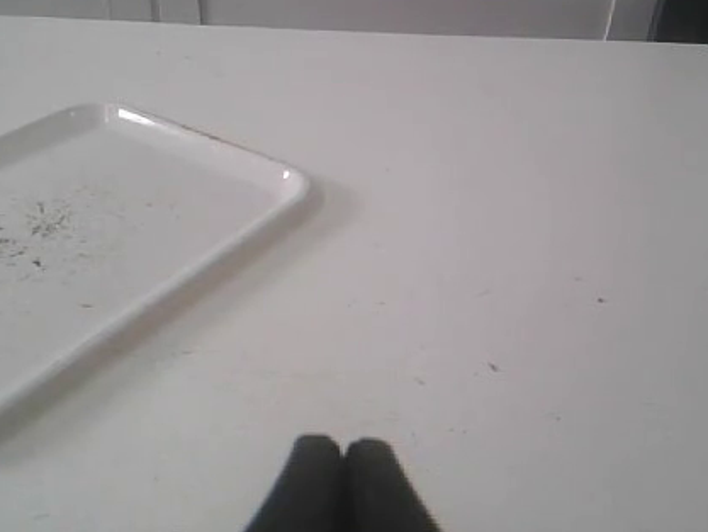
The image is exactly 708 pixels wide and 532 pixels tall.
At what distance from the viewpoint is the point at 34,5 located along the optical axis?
114.9cm

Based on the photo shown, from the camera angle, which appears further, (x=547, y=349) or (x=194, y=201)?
(x=194, y=201)

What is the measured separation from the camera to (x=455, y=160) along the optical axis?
0.525 meters

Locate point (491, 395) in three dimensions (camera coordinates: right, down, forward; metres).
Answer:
(0.058, 0.055, 0.356)

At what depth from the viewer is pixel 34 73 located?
1.999 ft

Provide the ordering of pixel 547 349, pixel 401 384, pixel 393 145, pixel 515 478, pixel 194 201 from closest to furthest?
pixel 515 478
pixel 401 384
pixel 547 349
pixel 194 201
pixel 393 145

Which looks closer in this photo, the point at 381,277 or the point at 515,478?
the point at 515,478

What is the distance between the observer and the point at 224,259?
16.72 inches

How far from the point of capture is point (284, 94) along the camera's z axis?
596mm

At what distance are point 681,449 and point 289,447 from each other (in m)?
0.155

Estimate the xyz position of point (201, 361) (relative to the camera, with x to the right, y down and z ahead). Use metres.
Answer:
(-0.067, 0.042, 0.365)

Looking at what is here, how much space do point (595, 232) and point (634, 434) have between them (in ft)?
0.494

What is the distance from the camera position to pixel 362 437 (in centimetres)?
33.3

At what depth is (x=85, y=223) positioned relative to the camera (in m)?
0.449

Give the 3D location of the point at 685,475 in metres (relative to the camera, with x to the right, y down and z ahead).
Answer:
(0.127, 0.080, 0.324)

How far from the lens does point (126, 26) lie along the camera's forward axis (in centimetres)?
69.5

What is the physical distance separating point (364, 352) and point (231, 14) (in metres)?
0.859

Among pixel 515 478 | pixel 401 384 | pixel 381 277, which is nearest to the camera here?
pixel 515 478

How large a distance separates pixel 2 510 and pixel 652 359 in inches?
10.86

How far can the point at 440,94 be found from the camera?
1.986 ft

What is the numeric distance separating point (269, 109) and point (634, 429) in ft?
1.105

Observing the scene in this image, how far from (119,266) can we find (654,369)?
0.848ft

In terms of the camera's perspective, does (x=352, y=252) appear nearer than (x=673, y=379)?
No
